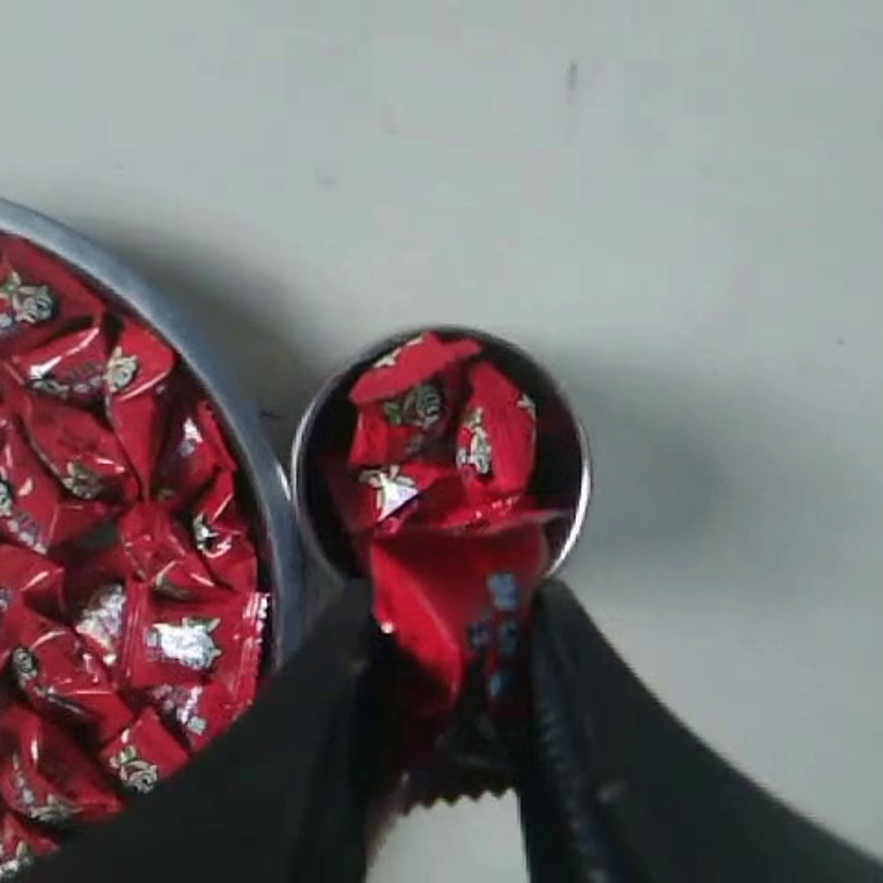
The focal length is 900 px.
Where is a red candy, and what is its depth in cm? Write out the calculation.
Location: (144, 755)
Opposite edges: (117, 777), (167, 734)
Size in the image = √((167 − 117)² + (777 − 734)²) = 66 px
True size ≈ 1.9 cm
Distance from the camera = focal length × true size ÷ size in the image = 900 × 1.9 ÷ 66 = 25.9 cm
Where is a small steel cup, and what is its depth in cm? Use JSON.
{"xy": [561, 482], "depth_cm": 20.4}
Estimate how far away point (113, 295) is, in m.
0.238
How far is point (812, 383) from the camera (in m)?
0.284
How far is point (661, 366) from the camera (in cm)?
28.2
